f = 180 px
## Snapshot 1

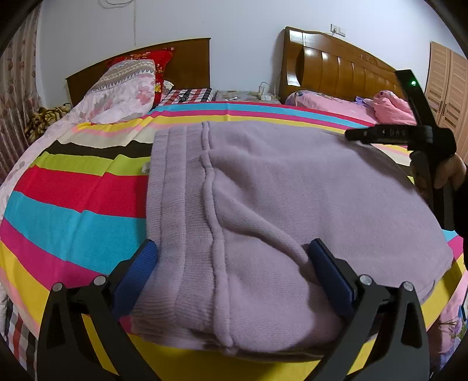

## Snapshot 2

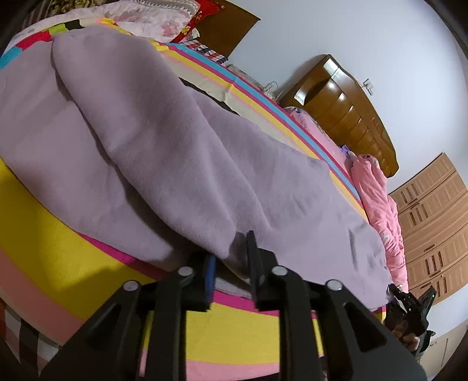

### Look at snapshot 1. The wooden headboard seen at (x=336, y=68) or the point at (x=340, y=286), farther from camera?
the wooden headboard seen at (x=336, y=68)

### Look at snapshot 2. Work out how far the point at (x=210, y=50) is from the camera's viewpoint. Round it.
1.11 m

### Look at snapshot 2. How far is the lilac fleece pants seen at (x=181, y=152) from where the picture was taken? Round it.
0.11 m

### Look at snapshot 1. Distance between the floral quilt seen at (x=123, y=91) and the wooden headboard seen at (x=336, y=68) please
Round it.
1.68 m

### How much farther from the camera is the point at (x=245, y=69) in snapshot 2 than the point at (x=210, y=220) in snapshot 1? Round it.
1.21 m

